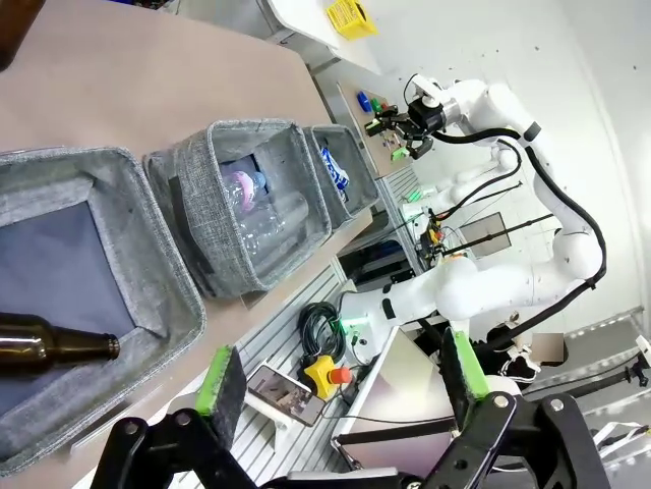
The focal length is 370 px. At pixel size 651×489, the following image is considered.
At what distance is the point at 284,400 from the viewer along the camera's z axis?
64.2 centimetres

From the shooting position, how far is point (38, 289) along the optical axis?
27.8cm

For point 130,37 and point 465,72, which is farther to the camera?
point 465,72

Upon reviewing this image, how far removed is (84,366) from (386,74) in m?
3.763

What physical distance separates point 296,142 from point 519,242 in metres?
3.138

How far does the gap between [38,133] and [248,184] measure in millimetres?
312

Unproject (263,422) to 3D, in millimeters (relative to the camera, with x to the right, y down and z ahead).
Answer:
(-122, 334, 658)

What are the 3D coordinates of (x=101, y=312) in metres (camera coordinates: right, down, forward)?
(-0.239, 0.065, 0.336)

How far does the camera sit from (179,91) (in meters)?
0.540

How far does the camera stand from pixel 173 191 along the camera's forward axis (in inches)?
16.63

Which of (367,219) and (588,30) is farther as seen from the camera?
(588,30)

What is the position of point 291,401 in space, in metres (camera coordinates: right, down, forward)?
(-0.066, 0.281, 0.644)

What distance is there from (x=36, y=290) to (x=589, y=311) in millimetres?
4286

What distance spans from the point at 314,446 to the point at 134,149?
693 millimetres

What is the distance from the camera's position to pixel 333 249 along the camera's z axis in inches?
33.07

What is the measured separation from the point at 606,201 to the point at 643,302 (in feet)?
3.753

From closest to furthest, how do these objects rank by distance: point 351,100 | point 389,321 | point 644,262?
point 389,321, point 351,100, point 644,262

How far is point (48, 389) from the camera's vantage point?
0.836 feet

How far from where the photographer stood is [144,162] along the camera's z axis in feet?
1.452

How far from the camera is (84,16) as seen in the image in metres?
0.383

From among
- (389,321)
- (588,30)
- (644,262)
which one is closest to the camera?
(389,321)

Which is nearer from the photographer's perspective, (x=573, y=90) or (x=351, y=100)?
(x=351, y=100)

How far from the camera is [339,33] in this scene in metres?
1.825
